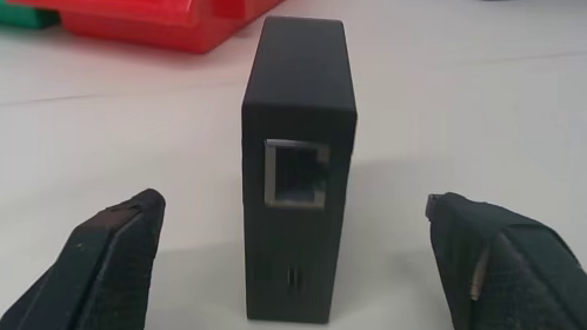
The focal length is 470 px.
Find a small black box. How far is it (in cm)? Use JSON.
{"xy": [299, 114], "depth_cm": 7.9}
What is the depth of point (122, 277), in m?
0.08
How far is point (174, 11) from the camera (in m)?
0.22
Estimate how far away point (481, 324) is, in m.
0.08
